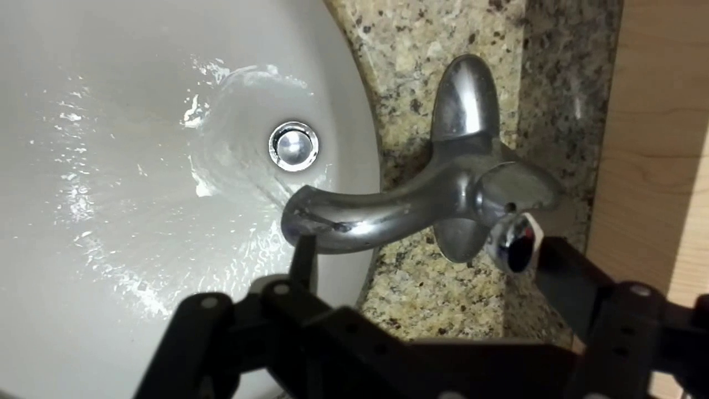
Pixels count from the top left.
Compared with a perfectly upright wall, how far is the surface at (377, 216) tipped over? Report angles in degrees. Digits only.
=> 66
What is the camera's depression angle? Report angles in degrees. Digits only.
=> 66
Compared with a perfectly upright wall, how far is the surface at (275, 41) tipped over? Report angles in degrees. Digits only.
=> 72
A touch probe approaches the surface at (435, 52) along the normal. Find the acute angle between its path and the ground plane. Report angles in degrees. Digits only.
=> 90
